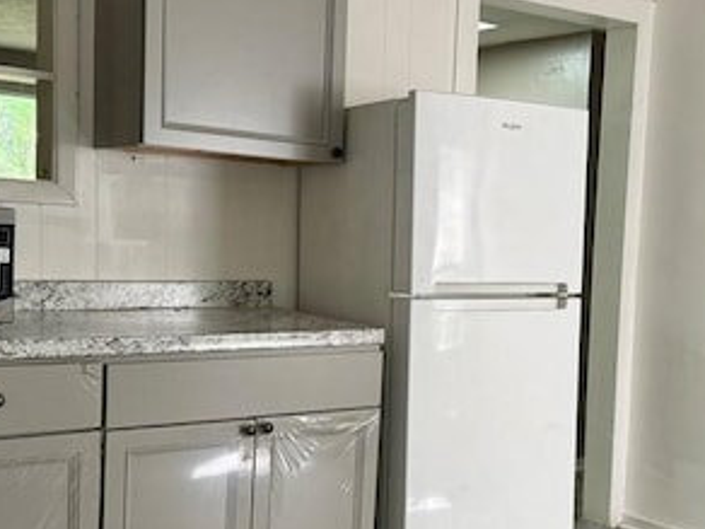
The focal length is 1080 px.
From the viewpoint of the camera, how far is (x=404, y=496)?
9.60ft

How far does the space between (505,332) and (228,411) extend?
2.79 ft

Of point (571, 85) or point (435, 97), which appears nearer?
point (435, 97)

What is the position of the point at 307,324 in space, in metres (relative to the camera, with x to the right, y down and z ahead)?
(-0.12, 0.16, 2.90)

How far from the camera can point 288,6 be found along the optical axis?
9.99 ft

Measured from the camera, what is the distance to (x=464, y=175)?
294cm

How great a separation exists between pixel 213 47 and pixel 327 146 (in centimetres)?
43

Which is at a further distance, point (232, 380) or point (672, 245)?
point (672, 245)

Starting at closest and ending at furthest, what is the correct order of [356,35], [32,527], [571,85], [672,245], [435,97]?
[32,527], [435,97], [356,35], [672,245], [571,85]

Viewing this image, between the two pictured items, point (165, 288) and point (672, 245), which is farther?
point (672, 245)

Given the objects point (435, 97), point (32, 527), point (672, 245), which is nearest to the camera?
point (32, 527)

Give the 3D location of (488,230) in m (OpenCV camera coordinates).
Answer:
(0.38, -0.09, 3.00)

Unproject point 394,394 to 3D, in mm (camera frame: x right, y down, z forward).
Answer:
(117, 359, 2941)

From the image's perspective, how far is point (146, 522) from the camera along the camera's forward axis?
2588 mm

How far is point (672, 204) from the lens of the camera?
13.7ft

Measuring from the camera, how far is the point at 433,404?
2940mm

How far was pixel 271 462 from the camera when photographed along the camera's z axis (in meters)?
2.75

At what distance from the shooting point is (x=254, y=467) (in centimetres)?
273

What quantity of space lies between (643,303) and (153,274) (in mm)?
2084

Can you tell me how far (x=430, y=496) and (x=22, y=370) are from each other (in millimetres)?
1162

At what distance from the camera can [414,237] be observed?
288 centimetres

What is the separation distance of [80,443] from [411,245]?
99 centimetres

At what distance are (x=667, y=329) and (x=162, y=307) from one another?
2.07 m
